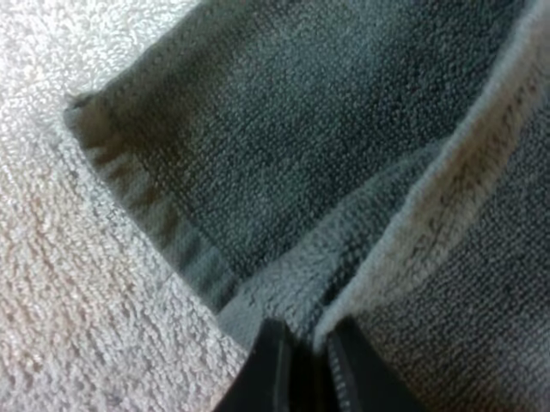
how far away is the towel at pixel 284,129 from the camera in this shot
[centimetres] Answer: 11.2 centimetres
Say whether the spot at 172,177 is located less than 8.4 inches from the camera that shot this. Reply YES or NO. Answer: YES
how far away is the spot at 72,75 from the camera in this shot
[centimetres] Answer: 14.4 centimetres
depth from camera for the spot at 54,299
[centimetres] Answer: 13.6 centimetres
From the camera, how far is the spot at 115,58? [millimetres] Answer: 143 millimetres
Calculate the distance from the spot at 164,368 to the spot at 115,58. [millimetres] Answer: 84 millimetres
